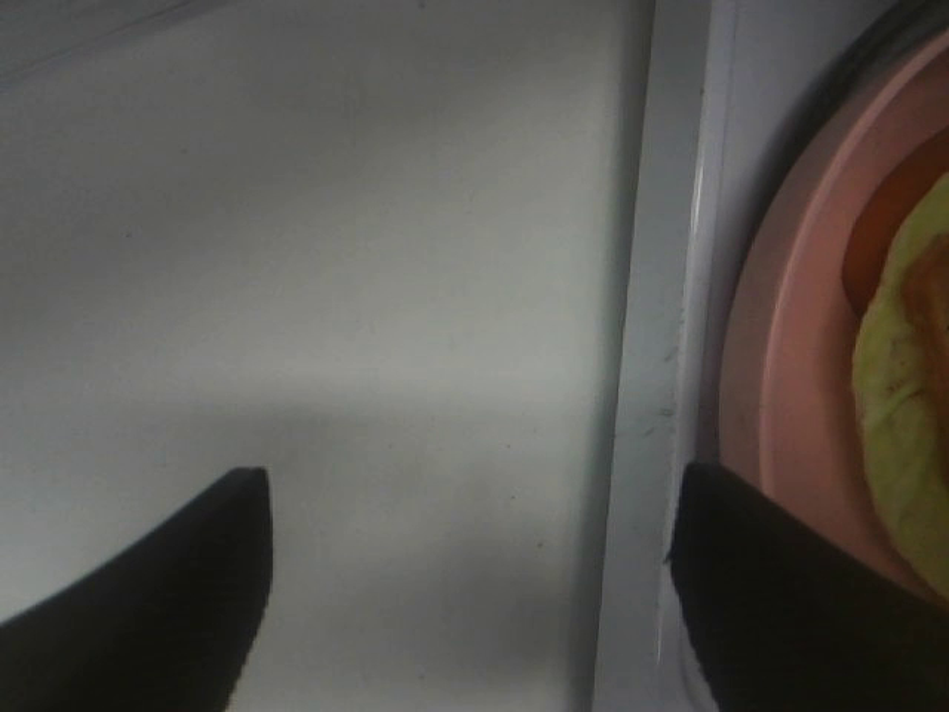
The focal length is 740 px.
The gripper's remaining advance to be level with the sandwich near [908, 401] is 0.074 meters.
Looking down the gripper's axis, the fingertips are behind the pink plate near [786, 386] by 0.079 meters.
The side of the gripper that the sandwich near [908, 401] is on is the right.
The left/right displacement of the pink plate near [786, 386] relative to the tool tip is 0.086 meters right.
